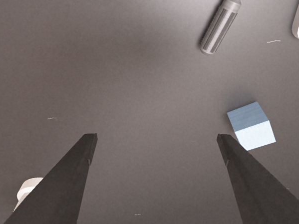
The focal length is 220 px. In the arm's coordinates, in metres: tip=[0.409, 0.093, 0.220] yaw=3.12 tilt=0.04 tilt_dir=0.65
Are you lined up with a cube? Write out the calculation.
Cube: at (251, 126)
Going straight down, the gripper lands at: (157, 39)
Error right in the image: about 0.103 m
Error up in the image: about -0.079 m
Image right, in the arm's axes = (cos(yaw), sin(yaw)) = (cos(3.12), sin(3.12)) = (-1.000, 0.022)
Image up, in the arm's axes = (-sin(yaw), cos(yaw)) = (-0.022, -1.000)
Move = error right * image right + error up * image up = 0.103 * (-1.000, 0.022) + (-0.079) * (-0.022, -1.000) = (-0.101, 0.081) m
Goal = tip + move = (0.409, 0.093) + (-0.101, 0.081) = (0.308, 0.174) m
Distance to move = sqrt((-0.101)^2 + 0.081^2) = 0.129 m
Lined up (within 0.02 m)? 0.129 >= 0.02, so no
